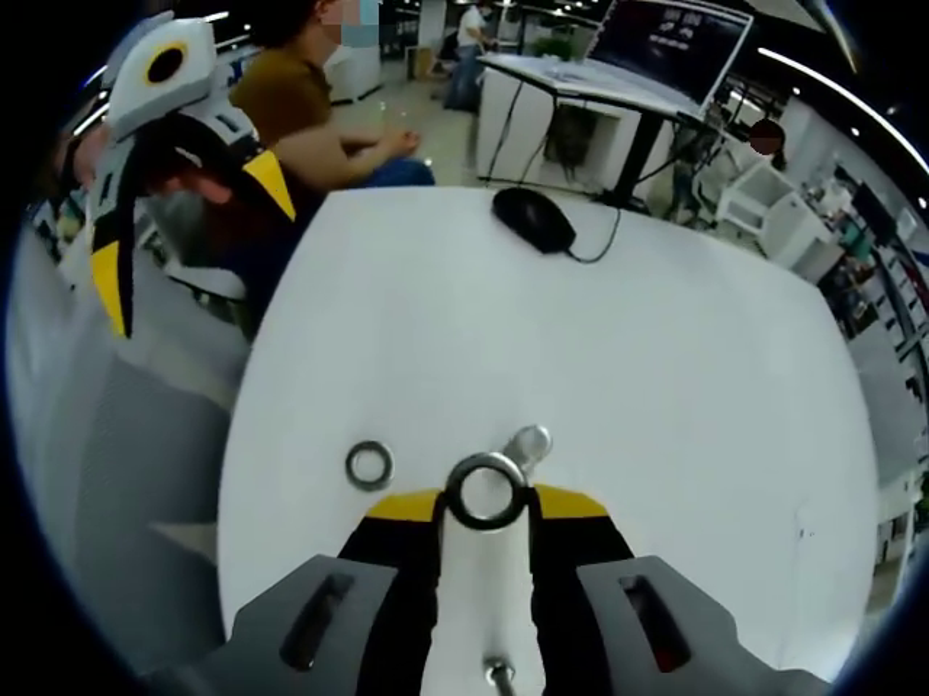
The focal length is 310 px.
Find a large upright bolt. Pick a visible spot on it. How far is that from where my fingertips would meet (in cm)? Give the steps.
Where the fingertips would meet: pixel (484, 494), depth ~ 12.5 cm
Large upright bolt: pixel (526, 445), depth ~ 14.3 cm
Ahead = object depth - fingertip depth = 14.3 - 12.5 = 1.8 cm
Right of the fingertips ~ 2.0 cm
Down from the fingertips ~ -1.7 cm
Total distance = sqrt(ahead**2 + right**2 + down**2) = sqrt(1.8**2 + 2.0**2 + (-1.7)**2) = 3.2 cm
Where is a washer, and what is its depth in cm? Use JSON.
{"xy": [453, 498], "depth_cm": 12.4}
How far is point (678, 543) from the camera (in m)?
0.171
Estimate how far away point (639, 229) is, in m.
0.363
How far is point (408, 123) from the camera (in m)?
2.467
